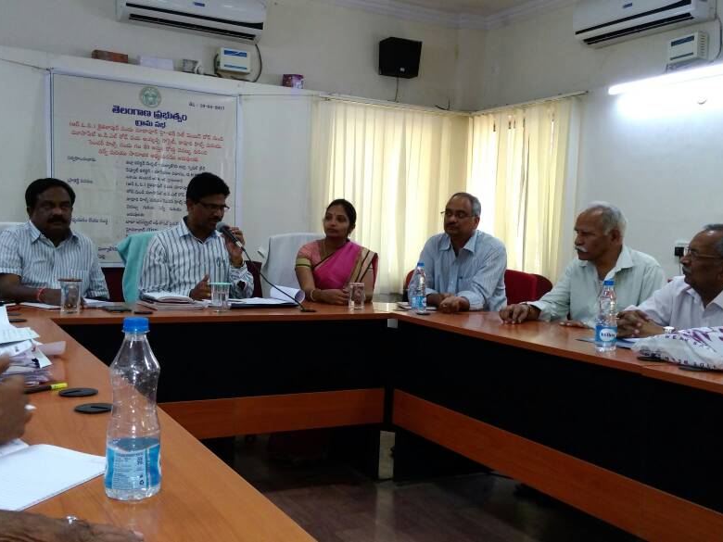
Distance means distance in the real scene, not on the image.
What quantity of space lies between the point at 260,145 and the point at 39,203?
2.11 meters

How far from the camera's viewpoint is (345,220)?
374cm

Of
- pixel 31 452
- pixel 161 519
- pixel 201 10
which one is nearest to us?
pixel 161 519

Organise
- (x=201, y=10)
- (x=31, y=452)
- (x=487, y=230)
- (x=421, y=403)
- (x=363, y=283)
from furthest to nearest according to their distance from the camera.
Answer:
(x=487, y=230) → (x=201, y=10) → (x=363, y=283) → (x=421, y=403) → (x=31, y=452)

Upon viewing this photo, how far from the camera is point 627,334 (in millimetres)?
2436

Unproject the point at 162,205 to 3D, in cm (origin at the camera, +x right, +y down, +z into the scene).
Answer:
(-135, -45, 471)

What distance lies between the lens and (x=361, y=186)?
546 centimetres

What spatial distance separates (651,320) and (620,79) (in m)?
2.73

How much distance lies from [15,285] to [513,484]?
2.38 metres

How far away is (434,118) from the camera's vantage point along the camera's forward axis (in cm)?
576

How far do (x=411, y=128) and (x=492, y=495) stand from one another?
341 centimetres

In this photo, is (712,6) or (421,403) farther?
(712,6)

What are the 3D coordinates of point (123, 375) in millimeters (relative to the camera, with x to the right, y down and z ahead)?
(-384, 169, 1123)

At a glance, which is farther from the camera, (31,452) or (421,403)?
(421,403)

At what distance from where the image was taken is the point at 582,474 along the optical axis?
217 cm

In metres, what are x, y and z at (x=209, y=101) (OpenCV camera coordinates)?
(-1.06, -1.18, 4.84)

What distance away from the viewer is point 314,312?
3.03m

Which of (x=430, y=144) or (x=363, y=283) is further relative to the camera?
(x=430, y=144)

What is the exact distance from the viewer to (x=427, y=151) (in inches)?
227

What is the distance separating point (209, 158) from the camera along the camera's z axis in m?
4.86

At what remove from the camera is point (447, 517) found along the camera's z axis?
8.98ft

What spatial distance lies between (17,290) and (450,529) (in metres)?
2.06

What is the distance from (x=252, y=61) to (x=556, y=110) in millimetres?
2251
